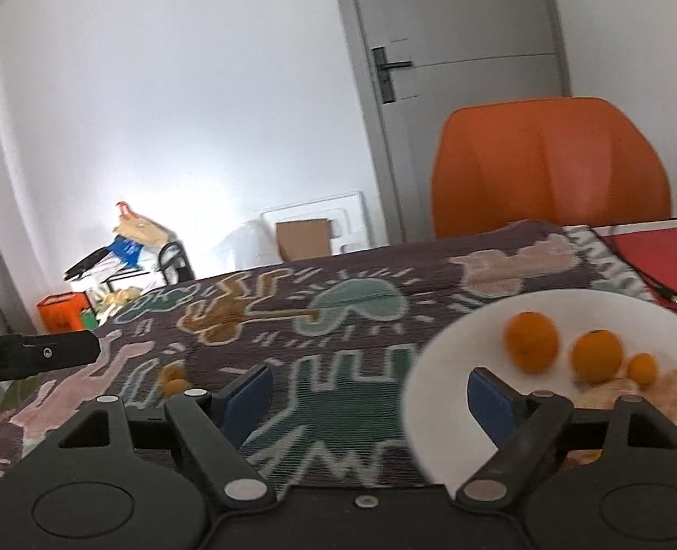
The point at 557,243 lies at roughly 0.42 m from the camera.
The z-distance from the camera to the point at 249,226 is 1.71 m.
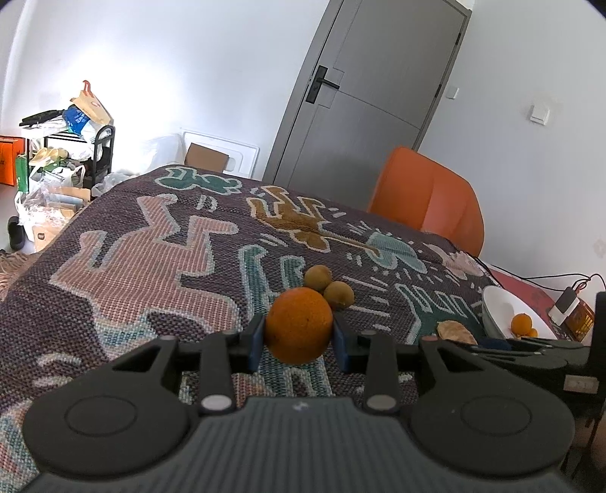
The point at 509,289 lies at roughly 0.54 m from the camera.
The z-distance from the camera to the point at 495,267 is 0.67 m.
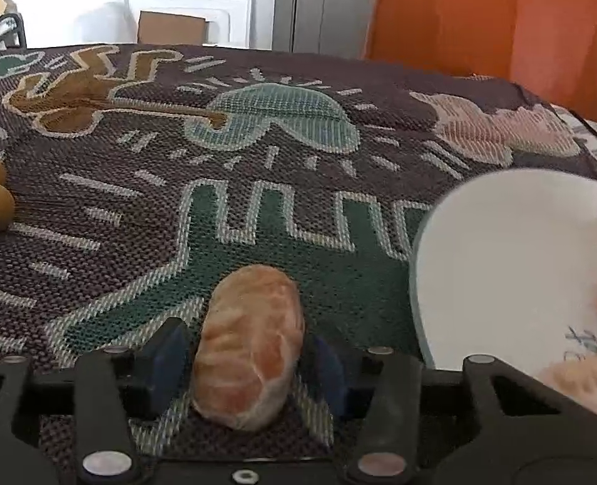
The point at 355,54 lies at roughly 1.56 m from the camera.
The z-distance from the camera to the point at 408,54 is 0.59 m.
